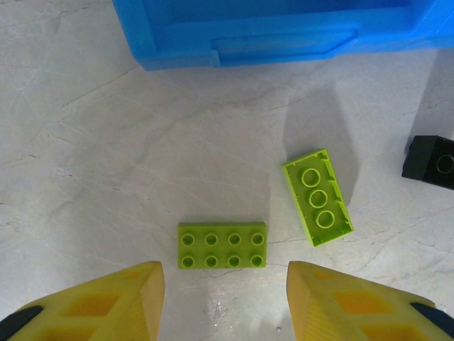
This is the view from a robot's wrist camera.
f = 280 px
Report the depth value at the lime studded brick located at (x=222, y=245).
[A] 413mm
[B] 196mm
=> B
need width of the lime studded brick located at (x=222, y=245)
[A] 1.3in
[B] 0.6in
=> A
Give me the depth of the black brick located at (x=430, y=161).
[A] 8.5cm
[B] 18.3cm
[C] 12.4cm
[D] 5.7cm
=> B
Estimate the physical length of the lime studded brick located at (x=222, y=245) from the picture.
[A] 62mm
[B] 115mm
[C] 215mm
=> A
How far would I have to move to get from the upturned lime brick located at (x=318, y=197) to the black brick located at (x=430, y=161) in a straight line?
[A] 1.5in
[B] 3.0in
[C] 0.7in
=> B
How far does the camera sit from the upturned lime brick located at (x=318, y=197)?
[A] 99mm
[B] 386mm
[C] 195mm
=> C
